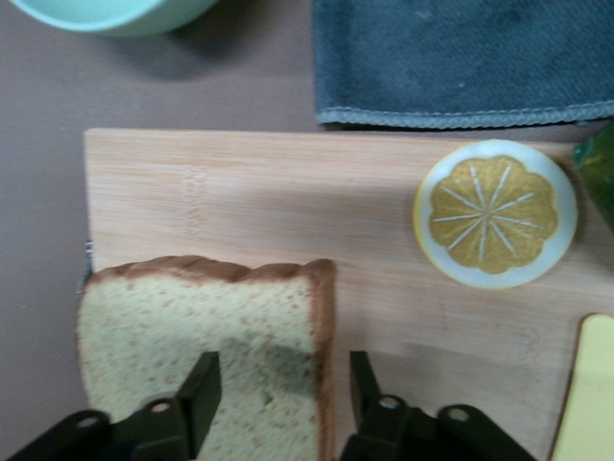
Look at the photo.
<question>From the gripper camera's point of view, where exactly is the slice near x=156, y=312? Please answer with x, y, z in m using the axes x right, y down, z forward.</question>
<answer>[-0.071, 0.038, 0.173]</answer>
